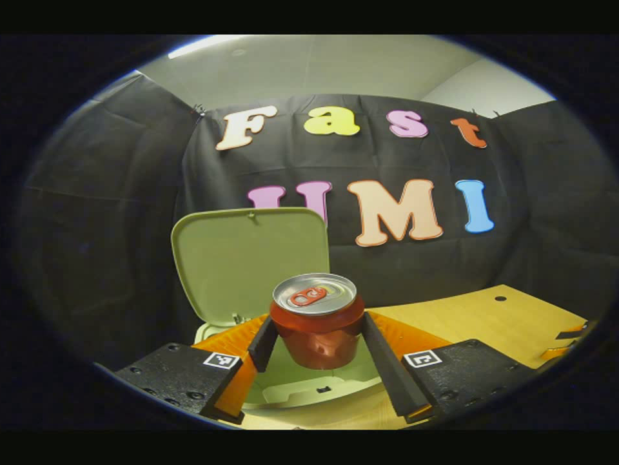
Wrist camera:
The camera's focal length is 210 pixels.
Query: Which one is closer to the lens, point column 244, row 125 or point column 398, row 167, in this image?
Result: Looks like point column 398, row 167.
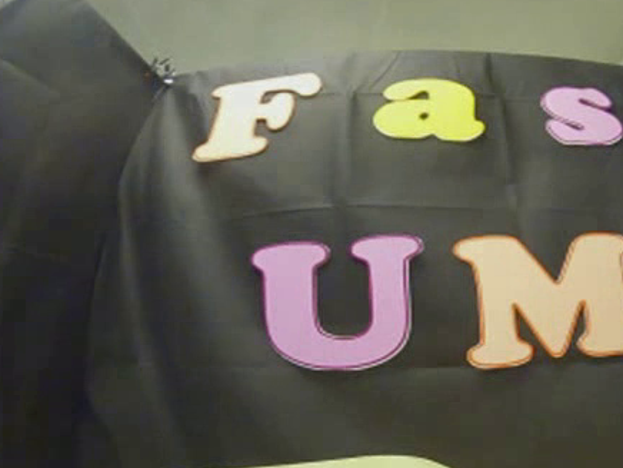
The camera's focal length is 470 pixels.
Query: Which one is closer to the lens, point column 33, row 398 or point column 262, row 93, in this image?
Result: Looks like point column 33, row 398.
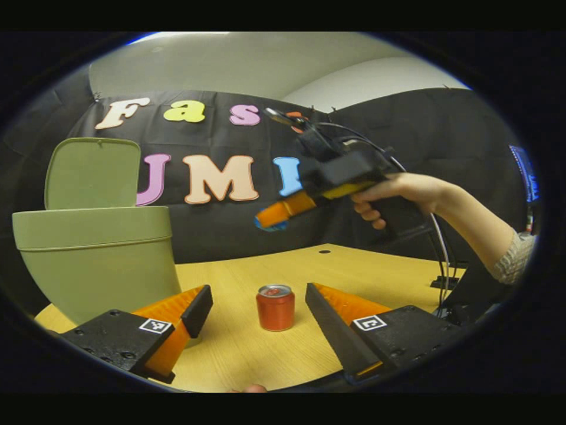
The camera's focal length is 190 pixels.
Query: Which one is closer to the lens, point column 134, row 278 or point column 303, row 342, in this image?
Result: Looks like point column 134, row 278.
